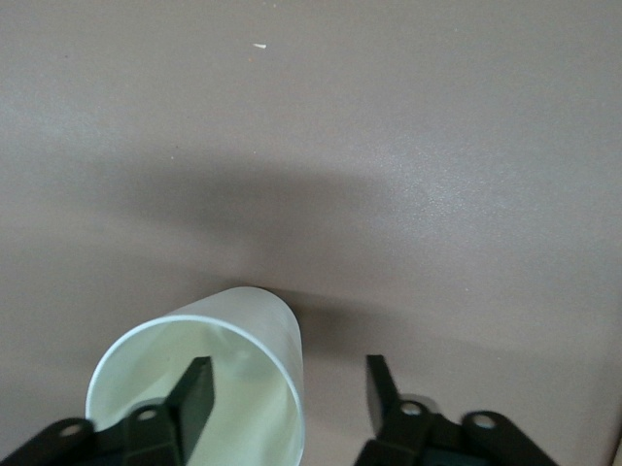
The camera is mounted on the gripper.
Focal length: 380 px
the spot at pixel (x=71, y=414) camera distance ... 0.216 metres
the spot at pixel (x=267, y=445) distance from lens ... 0.155 metres
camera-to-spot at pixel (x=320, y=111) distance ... 0.189 metres
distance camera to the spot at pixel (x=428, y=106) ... 0.184 metres
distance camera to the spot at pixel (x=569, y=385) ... 0.192 metres
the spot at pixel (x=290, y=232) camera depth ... 0.196 metres
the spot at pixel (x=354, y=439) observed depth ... 0.204 metres
